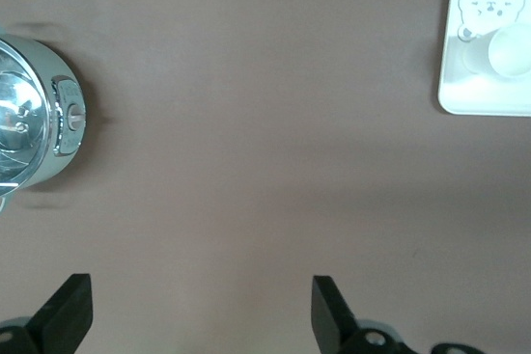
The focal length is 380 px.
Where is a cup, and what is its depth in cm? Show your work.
Pixel: (499, 53)
Endpoints: (497, 30), (497, 74)
Span in the image = 74 - 30 = 44 px
Physical span ≈ 6.1 cm
Distance = focal length × physical span / span in the image = 380 × 6.1 / 44 = 52.7 cm
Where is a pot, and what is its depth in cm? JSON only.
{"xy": [0, 102], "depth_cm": 58.1}
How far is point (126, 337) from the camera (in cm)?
71.5
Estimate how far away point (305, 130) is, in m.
0.637
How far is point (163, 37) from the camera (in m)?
0.622
